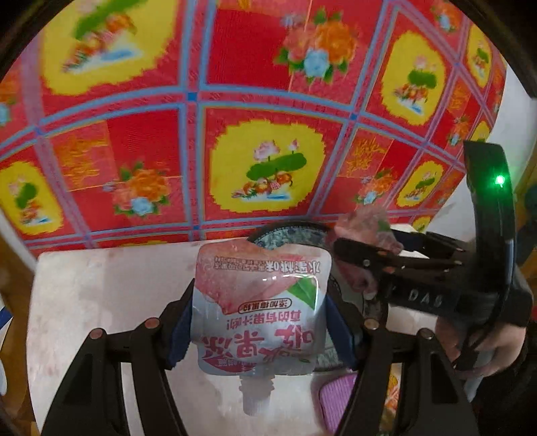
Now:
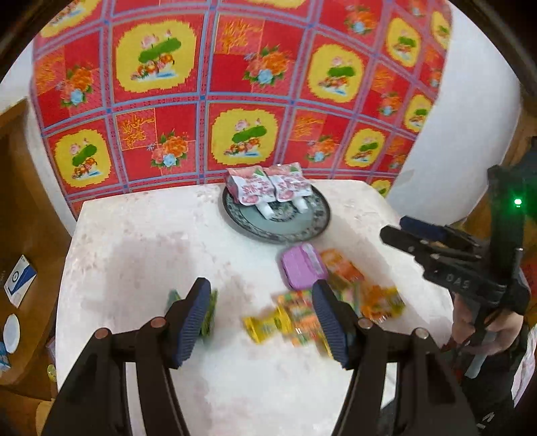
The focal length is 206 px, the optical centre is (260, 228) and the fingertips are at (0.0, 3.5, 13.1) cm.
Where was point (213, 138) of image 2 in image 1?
[214, 172]
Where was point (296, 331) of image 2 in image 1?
out of view
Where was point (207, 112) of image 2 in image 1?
[200, 126]
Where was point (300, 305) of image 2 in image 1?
out of view
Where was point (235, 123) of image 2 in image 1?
[254, 147]
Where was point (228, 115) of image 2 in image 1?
[241, 132]
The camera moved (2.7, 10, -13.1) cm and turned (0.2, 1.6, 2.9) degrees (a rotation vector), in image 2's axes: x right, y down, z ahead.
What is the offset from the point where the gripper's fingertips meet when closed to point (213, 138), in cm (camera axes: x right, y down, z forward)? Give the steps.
Match in image 1: (214, 172)
Lens distortion: too large to triangulate
Depth by eye ~ 31.0 cm
Right of the camera ~ -7.6 cm
Down from the camera ~ -14.8 cm
From the fingertips = (right, down, depth) - fingertips = (-7.6, -14.8, 31.0) - (0.0, 3.5, 13.1) = (-7.6, -18.3, 17.9) cm
If I closed now, would that point be between the fingertips? no
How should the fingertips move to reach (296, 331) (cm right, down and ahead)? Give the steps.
Match in image 1: out of view, so can't triangulate
Depth by eye ~ 18.8 cm
Right of the camera ~ 3.6 cm
Down from the camera ~ 10.5 cm
From the fingertips = (right, down, depth) - fingertips = (3.6, 10.5, 18.8) - (0.0, 3.5, 13.1) = (3.6, 7.0, 5.7) cm
If I closed now, would that point be between the fingertips? no
